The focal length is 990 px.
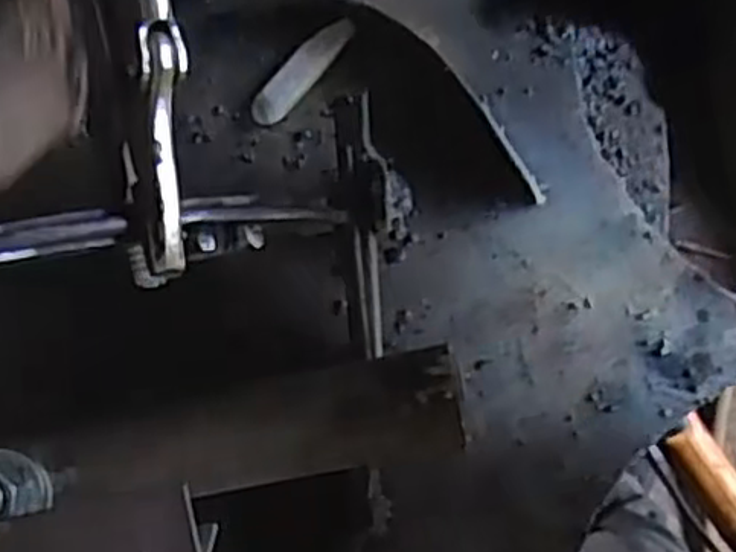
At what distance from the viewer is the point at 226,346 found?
35.4 centimetres

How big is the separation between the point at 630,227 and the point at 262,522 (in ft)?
0.528

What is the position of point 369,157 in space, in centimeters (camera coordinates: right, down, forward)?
(0.0, -3.8, 31.9)

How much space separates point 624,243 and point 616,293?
0.017 m

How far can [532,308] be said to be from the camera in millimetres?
343

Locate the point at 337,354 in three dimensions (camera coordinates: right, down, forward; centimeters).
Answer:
(-1.1, 2.7, 34.4)

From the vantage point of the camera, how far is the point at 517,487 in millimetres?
343

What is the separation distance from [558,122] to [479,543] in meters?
0.147

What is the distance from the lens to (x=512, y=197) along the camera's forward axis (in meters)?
0.345

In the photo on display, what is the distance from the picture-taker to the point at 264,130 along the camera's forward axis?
35.7 centimetres

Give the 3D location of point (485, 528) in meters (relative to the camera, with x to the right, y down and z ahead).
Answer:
(0.040, 0.087, 0.344)

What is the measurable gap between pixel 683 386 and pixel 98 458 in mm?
195

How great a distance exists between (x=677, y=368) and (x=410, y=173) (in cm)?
11.1

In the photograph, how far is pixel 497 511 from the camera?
0.344 m

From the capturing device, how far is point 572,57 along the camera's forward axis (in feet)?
1.125

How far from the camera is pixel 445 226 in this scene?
348 mm

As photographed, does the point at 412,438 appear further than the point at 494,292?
No

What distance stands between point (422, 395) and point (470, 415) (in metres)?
0.051

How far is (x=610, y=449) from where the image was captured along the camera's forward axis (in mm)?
340

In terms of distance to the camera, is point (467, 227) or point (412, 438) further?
point (467, 227)
